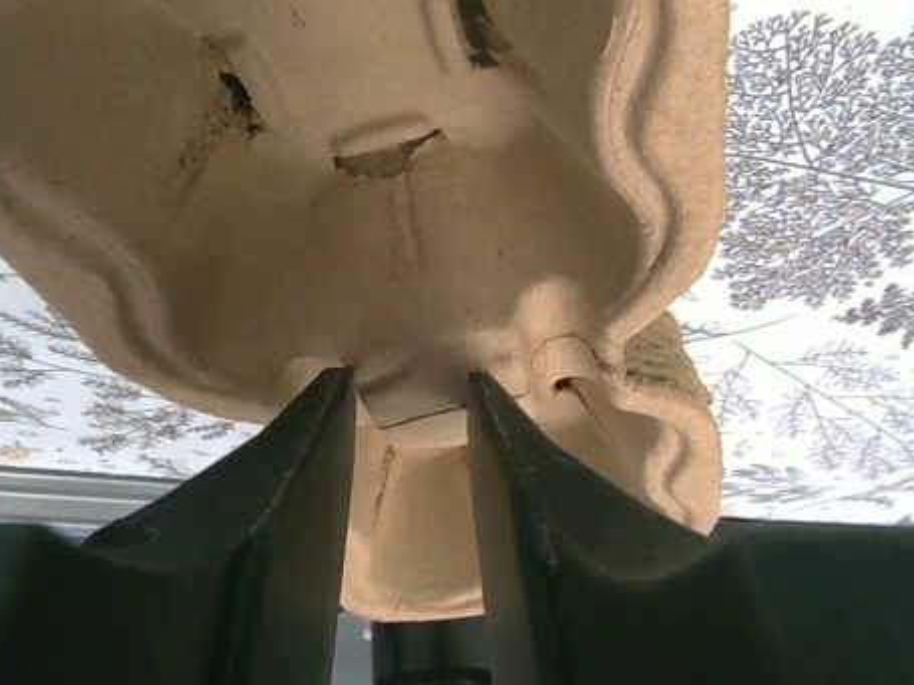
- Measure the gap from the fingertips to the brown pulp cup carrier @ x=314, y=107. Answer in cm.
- About 5.7cm.
